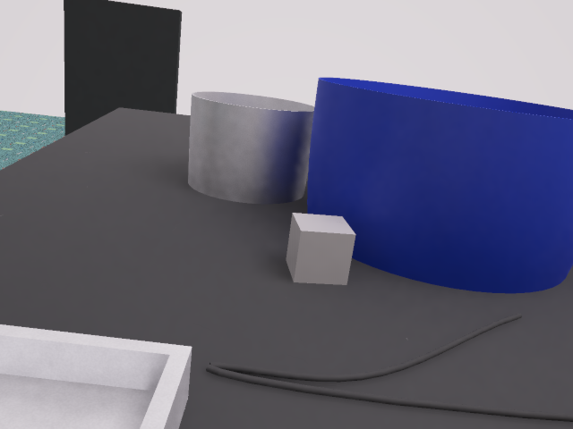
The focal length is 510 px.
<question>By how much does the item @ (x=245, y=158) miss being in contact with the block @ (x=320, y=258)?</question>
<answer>12.2 cm</answer>
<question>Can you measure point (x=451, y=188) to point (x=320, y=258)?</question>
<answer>8.9 cm</answer>
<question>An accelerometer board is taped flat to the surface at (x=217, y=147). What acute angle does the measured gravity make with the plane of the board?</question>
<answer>2°</answer>
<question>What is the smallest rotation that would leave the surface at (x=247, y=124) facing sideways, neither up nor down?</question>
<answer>1°</answer>
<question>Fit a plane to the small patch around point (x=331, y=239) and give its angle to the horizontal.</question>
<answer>90°</answer>
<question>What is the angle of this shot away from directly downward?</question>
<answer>72°</answer>
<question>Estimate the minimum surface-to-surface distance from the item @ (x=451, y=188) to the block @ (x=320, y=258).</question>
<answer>1.4 cm</answer>
